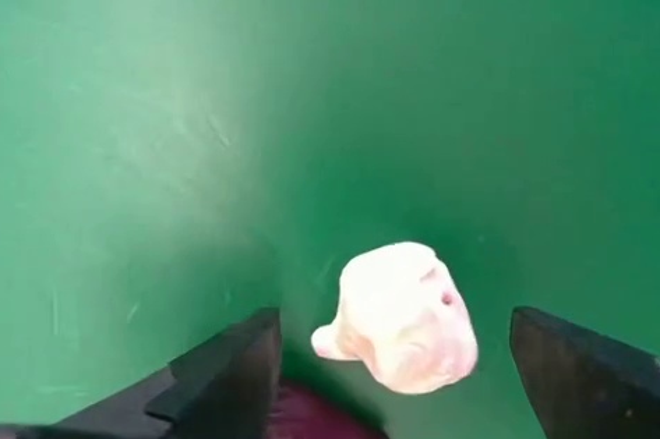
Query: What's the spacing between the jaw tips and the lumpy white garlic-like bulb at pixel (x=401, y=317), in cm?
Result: Approximately 1.2 cm
